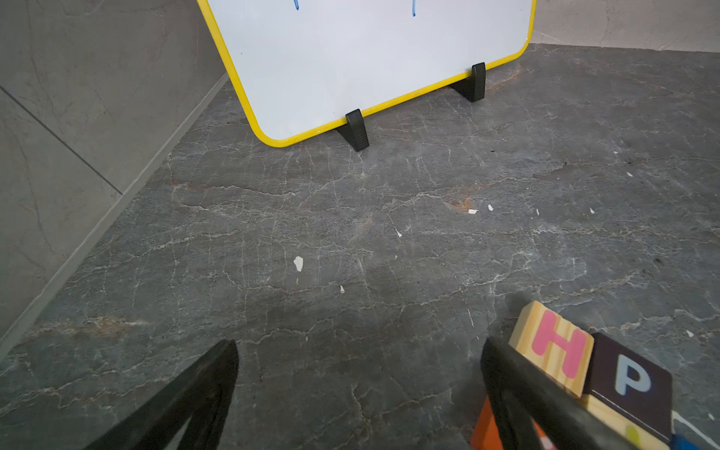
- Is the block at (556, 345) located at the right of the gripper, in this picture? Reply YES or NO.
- YES
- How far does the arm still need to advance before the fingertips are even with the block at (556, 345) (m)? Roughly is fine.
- 0.02 m
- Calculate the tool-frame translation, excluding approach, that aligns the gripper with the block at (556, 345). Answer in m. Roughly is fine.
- right: 0.10 m / down: 0.02 m
